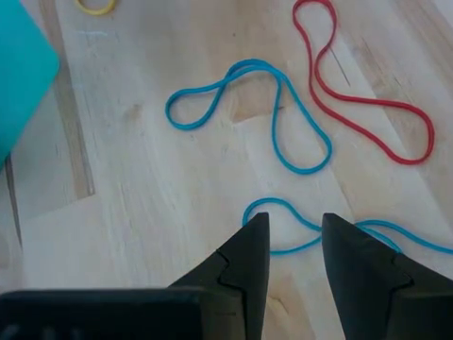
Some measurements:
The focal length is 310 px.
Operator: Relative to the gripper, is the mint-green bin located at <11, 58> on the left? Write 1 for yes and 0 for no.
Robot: 1
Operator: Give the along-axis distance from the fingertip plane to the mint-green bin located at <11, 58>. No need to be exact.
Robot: about 8 centimetres
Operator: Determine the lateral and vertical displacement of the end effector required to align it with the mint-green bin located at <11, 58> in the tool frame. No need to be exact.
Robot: 15 centimetres to the left, then 6 centimetres up
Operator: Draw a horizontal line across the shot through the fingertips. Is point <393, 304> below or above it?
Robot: below
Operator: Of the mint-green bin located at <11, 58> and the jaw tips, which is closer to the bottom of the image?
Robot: the jaw tips
